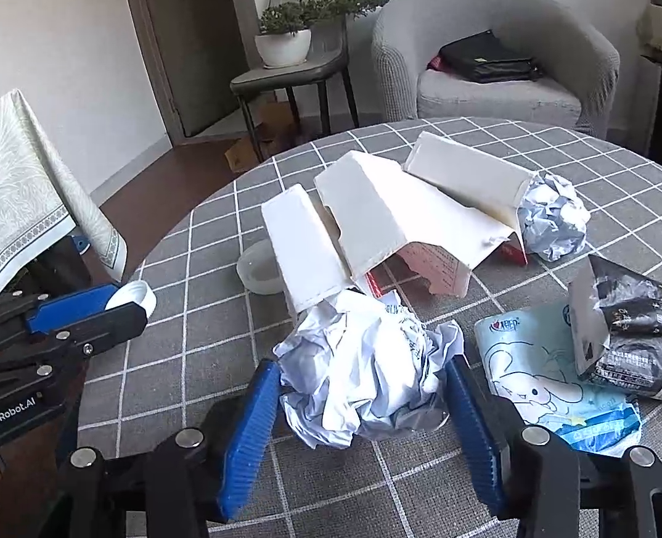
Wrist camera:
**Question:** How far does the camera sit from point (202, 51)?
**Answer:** 220.0 cm

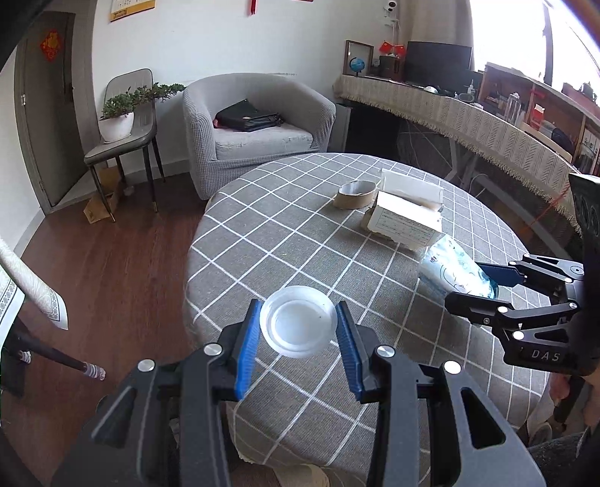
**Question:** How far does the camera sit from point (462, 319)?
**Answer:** 16.0 cm

